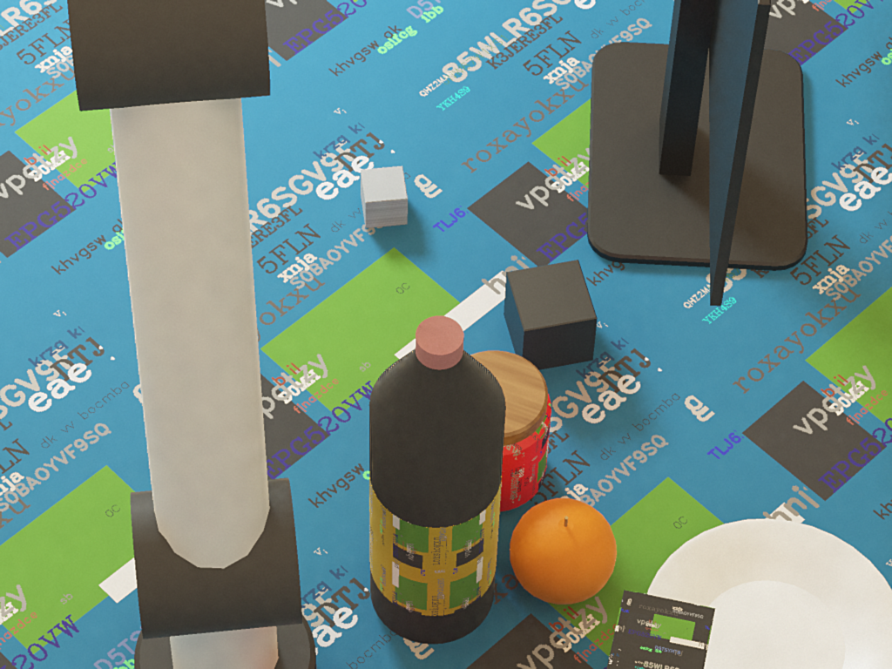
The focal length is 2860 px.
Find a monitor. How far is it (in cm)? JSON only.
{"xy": [672, 146], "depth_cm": 221.0}
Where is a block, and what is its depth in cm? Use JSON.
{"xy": [550, 314], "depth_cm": 210.1}
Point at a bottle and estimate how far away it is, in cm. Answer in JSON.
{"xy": [435, 488], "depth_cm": 183.7}
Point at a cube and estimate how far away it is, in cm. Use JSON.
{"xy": [383, 197], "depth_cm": 219.1}
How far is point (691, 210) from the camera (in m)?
2.218
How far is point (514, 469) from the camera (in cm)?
201.8
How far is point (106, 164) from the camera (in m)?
2.246
